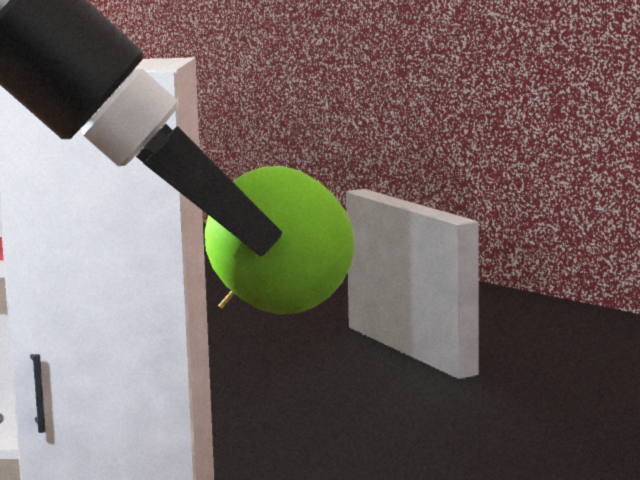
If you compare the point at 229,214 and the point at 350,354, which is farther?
the point at 350,354

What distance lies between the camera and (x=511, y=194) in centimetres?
437.9

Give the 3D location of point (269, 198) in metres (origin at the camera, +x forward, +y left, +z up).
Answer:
(0.671, 0.025, 0.020)

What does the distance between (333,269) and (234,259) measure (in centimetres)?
4.9

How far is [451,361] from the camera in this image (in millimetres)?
3540

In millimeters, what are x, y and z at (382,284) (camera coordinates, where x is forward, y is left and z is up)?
(3810, -173, -123)

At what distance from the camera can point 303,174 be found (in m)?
0.692

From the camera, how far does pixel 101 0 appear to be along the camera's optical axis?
19.260 ft

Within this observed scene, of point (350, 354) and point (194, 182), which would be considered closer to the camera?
point (194, 182)

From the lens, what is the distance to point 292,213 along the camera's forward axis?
667 millimetres

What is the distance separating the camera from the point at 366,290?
3.896m

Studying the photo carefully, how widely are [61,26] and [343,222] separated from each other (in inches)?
6.53

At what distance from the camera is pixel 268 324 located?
160.80 inches

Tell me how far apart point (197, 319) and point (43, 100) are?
1623 millimetres

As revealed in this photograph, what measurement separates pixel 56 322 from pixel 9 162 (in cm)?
25.2

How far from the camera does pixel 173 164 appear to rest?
641 mm

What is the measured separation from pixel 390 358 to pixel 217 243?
3.066 meters

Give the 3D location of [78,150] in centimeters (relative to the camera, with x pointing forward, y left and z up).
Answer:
(202.6, 35.5, 13.2)

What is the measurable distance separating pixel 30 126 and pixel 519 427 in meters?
1.583

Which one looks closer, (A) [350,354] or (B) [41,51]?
(B) [41,51]

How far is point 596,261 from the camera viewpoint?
417.6cm
